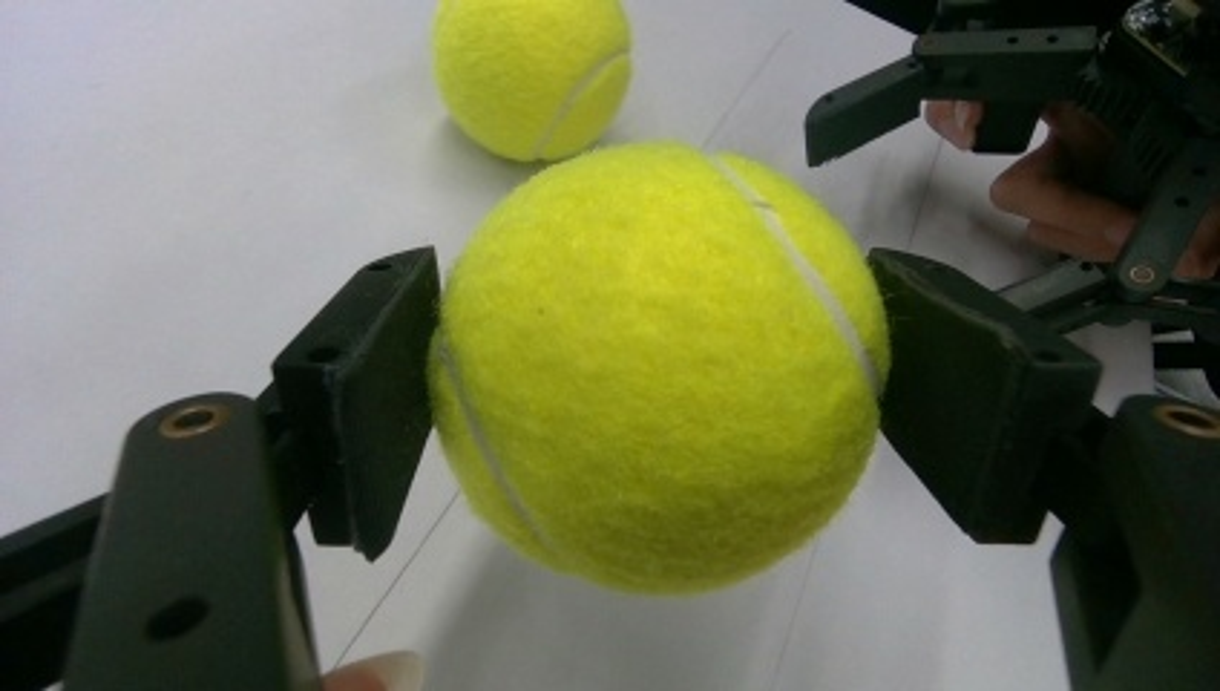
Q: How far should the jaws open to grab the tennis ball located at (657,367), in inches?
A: 2.4 in
